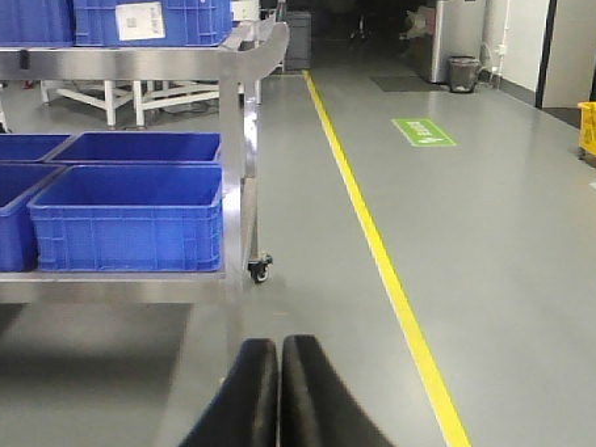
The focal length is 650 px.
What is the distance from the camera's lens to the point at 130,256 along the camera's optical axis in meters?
1.427

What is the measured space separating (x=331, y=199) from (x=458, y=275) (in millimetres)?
881

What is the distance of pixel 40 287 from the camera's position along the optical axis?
1377 mm

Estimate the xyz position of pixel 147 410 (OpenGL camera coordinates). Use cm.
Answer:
(-36.9, -46.2, -158.9)

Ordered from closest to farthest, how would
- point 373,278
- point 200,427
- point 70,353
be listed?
1. point 200,427
2. point 70,353
3. point 373,278

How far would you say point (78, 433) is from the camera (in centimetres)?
151.1

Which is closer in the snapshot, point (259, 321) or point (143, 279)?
point (143, 279)

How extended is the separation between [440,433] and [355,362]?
331mm

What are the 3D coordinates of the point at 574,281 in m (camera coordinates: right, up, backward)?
(0.960, -0.201, -2.295)

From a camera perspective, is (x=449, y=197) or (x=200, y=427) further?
(x=449, y=197)

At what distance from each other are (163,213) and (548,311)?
1.330 metres

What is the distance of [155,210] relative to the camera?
1389 millimetres

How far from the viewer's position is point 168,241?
4.642 feet

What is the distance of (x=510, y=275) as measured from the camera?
7.650 feet

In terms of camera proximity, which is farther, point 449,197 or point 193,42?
point 449,197

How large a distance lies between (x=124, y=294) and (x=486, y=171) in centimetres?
258.0

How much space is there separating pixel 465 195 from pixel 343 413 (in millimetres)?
3153

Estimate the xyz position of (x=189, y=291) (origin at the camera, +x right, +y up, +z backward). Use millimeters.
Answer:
(-233, -147, -1387)

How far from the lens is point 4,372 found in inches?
67.96

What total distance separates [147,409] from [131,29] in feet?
2.962

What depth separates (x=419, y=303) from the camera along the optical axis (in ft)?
6.979

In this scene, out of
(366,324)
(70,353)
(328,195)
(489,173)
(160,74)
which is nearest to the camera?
(160,74)

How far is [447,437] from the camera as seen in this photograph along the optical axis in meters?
1.525
